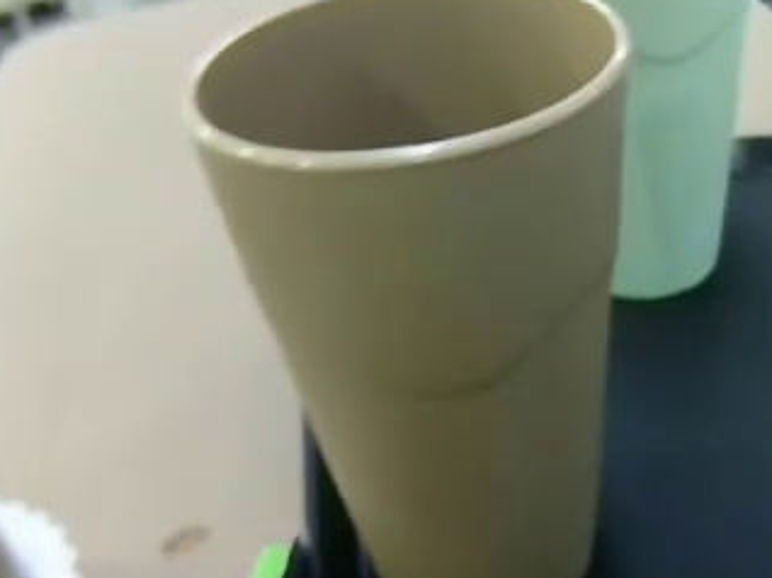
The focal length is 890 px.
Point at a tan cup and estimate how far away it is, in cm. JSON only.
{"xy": [467, 74], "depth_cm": 20.7}
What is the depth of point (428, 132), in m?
0.216
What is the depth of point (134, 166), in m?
0.479
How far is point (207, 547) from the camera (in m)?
0.268
